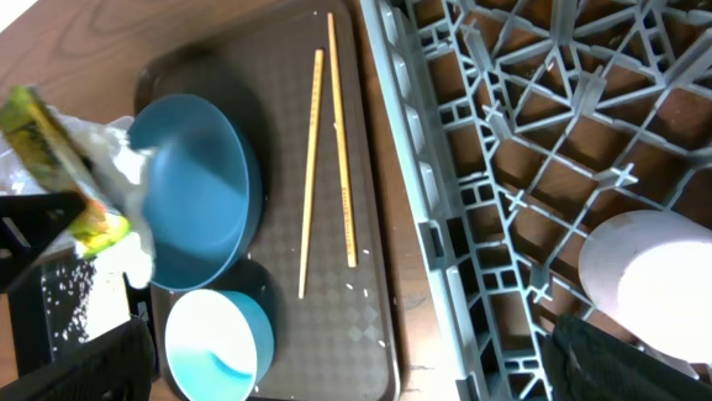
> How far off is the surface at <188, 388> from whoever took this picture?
Around 15.9 in.
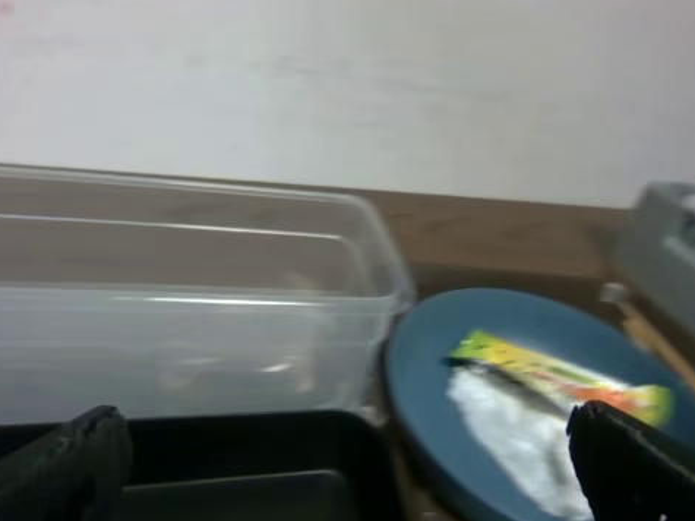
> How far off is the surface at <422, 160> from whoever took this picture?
Around 24.7 in.
